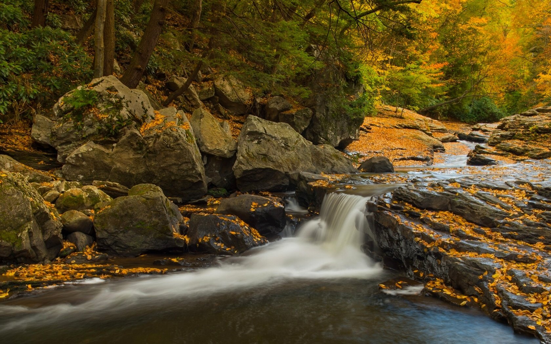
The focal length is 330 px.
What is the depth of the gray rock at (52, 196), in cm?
683.6
